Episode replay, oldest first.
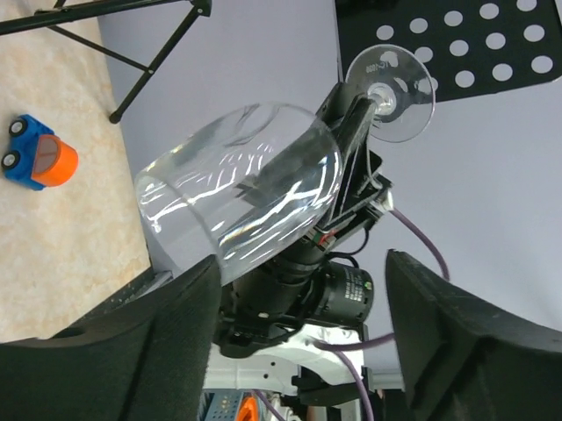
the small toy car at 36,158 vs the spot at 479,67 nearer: The spot at 479,67
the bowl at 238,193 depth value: 0.177 m
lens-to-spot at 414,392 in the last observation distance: 0.108 m
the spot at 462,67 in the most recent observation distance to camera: 0.449 m
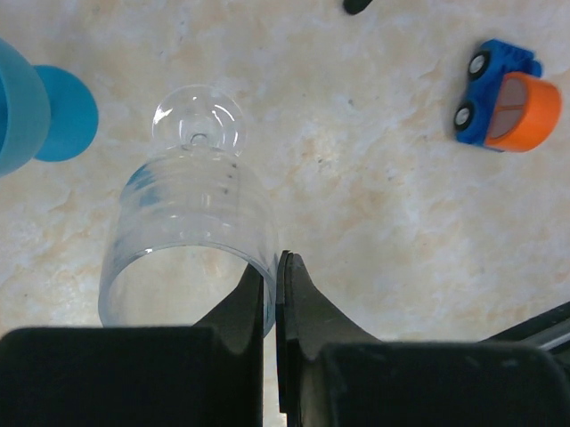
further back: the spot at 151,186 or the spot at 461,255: The spot at 461,255
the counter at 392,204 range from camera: 0.383 m
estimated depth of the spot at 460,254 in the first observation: 0.764 m
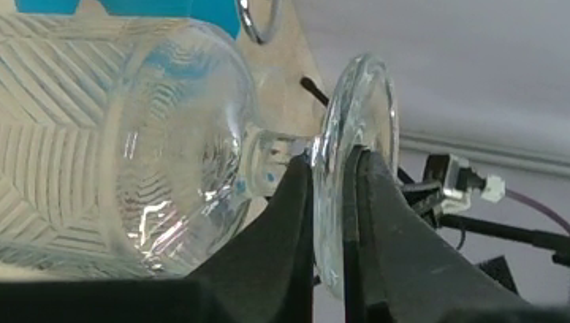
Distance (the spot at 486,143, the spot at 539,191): 0.119 m
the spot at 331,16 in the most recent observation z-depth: 1.007 m
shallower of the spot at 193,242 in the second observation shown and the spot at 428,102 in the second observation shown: The spot at 193,242 in the second observation shown
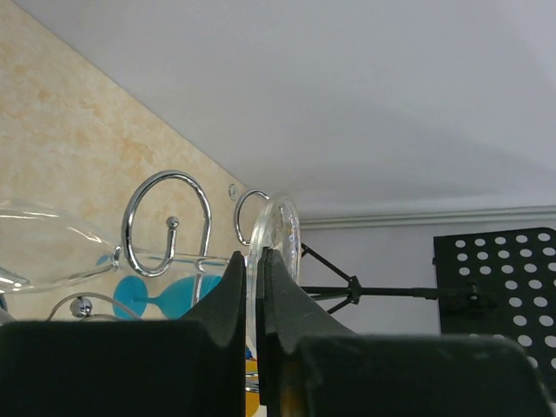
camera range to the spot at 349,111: 0.645 m
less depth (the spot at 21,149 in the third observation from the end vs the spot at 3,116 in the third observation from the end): The spot at 21,149 in the third observation from the end
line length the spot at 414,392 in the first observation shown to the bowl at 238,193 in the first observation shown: 0.109 m
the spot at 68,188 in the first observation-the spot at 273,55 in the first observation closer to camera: The spot at 68,188 in the first observation
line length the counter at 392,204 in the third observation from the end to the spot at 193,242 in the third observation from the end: 0.299 m
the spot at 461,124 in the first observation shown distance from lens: 0.707 m
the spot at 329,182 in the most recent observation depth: 0.944 m
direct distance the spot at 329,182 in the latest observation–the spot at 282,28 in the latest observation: 0.516 m
